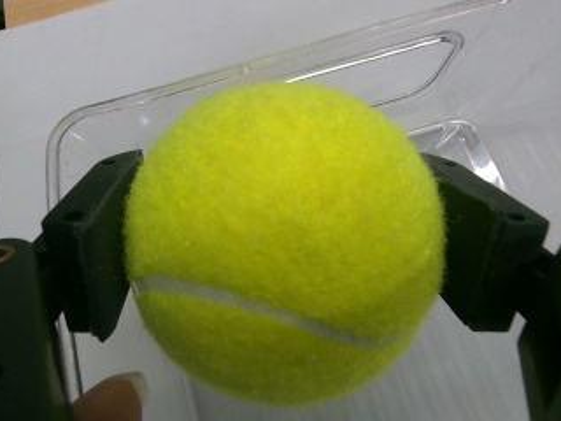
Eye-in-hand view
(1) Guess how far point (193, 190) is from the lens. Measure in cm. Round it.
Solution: 7 cm
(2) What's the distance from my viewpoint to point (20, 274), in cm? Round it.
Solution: 7 cm
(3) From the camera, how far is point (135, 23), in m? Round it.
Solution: 0.20 m
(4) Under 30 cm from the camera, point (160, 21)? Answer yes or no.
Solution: Yes
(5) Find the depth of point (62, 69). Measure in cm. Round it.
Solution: 19 cm
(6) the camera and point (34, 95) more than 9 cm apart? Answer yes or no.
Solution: Yes
